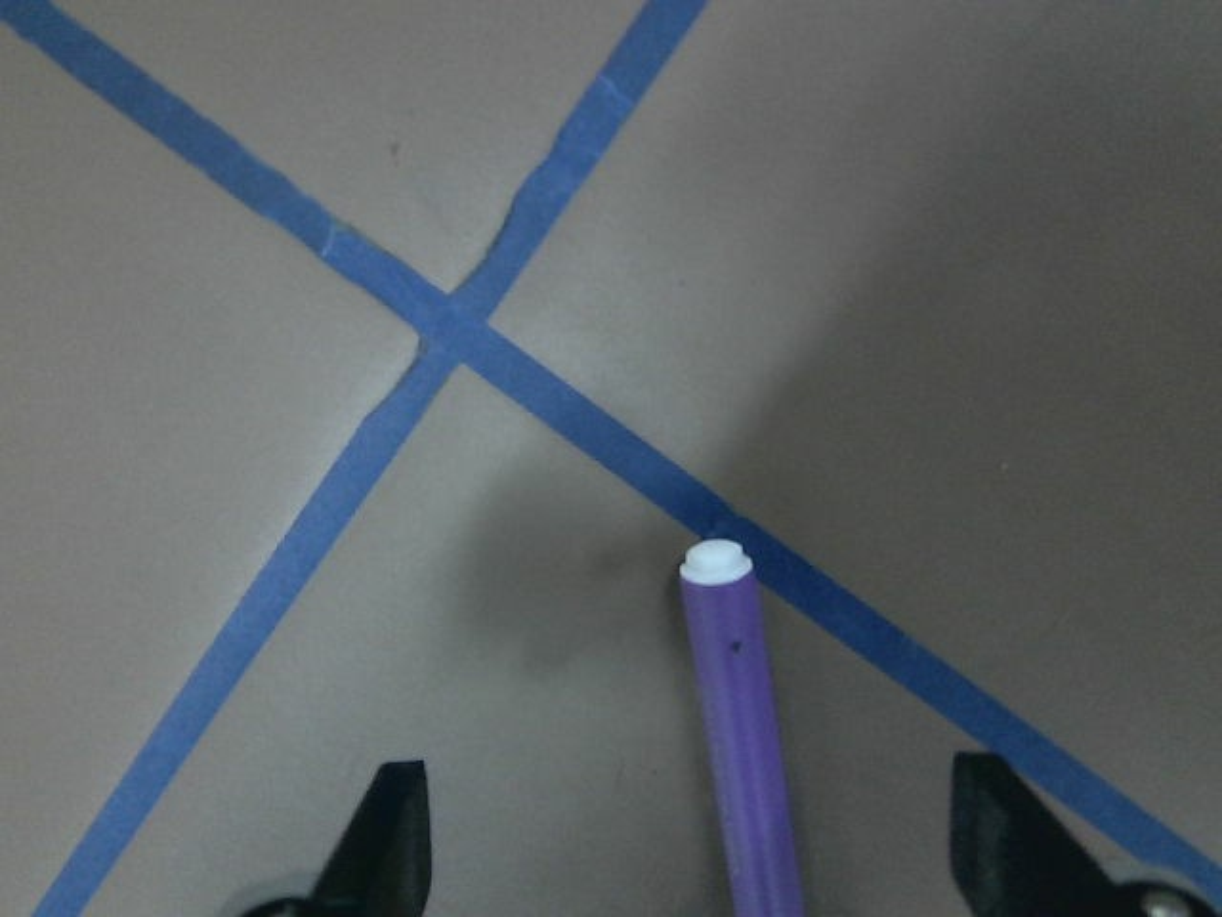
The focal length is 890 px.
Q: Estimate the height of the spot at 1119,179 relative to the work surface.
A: 0.0 centimeters
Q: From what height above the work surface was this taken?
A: 18.8 centimeters
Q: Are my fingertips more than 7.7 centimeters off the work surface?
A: No
